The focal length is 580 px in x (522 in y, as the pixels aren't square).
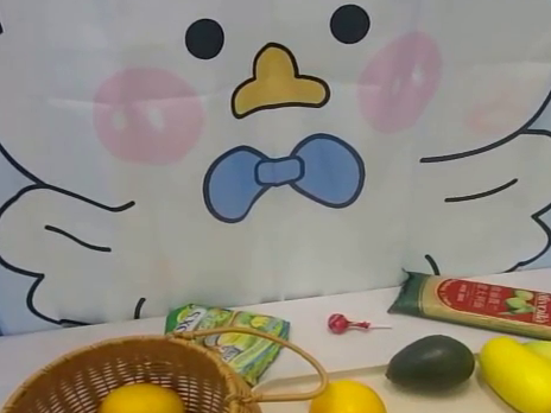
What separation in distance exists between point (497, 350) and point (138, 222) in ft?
1.461

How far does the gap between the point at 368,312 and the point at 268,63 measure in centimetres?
36.5

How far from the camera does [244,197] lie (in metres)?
0.715

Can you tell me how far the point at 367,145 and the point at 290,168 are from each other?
3.89 inches

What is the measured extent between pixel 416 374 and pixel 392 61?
37.4 cm

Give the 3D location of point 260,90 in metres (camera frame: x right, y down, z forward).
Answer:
(-0.018, -0.144, 0.675)

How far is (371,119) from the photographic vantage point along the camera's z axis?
2.192 ft

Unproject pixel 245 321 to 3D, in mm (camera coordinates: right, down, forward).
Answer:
(-39, 163, 723)

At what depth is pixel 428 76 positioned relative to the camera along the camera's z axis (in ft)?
2.222

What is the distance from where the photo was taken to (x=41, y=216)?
71.7 cm

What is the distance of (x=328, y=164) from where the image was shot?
28.06 inches

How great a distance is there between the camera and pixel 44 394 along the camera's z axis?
519 mm

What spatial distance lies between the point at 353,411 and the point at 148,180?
36.1 cm

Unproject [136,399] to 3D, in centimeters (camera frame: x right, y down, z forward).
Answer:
(-13.4, 20.5, 53.4)

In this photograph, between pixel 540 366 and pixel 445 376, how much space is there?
97mm

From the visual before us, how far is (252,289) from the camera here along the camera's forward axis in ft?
2.545

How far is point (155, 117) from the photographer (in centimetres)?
61.8

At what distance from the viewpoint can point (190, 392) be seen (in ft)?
1.928
